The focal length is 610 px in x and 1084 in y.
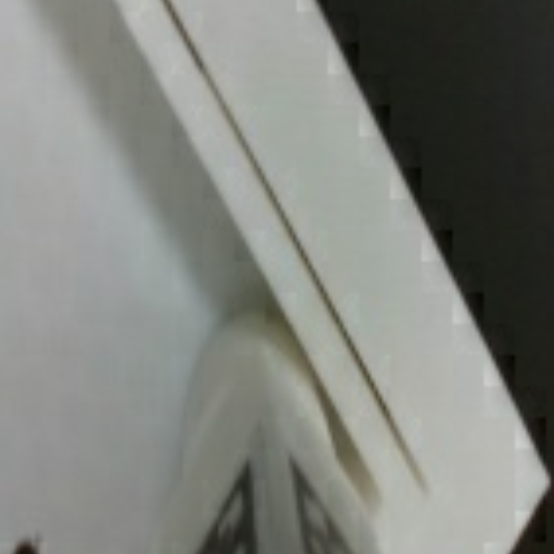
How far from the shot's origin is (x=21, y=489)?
15.1 cm

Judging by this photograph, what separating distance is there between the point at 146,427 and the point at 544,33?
0.114 metres

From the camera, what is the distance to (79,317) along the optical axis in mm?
148

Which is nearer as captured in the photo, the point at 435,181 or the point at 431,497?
the point at 431,497

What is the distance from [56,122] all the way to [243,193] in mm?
49

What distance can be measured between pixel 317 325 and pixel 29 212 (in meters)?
0.069

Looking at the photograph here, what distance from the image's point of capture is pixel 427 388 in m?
0.133

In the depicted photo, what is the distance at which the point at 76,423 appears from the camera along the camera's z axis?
151 mm

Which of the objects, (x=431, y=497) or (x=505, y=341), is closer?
(x=431, y=497)

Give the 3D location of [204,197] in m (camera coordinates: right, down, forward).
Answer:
(-0.017, -0.011, 0.147)

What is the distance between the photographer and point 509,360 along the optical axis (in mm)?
165

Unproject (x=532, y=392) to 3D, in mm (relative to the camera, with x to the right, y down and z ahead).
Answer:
(69, 17, 167)

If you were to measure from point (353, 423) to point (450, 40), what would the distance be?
61mm

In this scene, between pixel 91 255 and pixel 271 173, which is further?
pixel 91 255

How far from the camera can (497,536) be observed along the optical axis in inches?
5.49

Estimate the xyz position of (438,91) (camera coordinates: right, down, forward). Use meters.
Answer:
(0.040, -0.026, 0.154)

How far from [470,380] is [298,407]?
0.039 m

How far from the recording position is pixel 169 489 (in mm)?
155

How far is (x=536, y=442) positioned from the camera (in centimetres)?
16.9

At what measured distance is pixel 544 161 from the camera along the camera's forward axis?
160 millimetres

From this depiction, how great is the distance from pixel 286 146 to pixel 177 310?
0.043m
